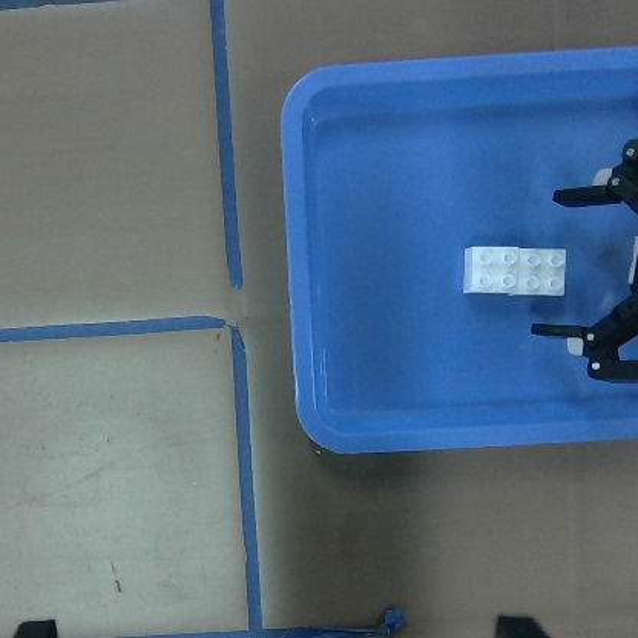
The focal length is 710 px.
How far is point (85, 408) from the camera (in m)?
0.533
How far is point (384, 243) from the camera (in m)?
0.517
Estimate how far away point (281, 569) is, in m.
0.537
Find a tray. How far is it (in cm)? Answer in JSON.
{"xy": [416, 161], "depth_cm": 51.2}
